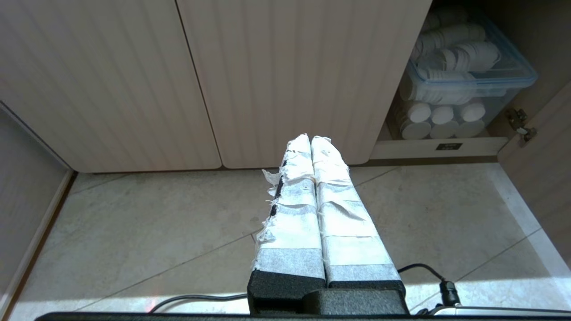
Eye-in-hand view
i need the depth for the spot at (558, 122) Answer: approx. 0.692 metres
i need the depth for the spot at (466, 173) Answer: approx. 0.912 metres
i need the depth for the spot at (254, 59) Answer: approx. 0.553 metres
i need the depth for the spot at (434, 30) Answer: approx. 0.845 metres
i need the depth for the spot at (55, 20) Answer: approx. 0.471 metres
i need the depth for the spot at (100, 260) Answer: approx. 0.736 metres
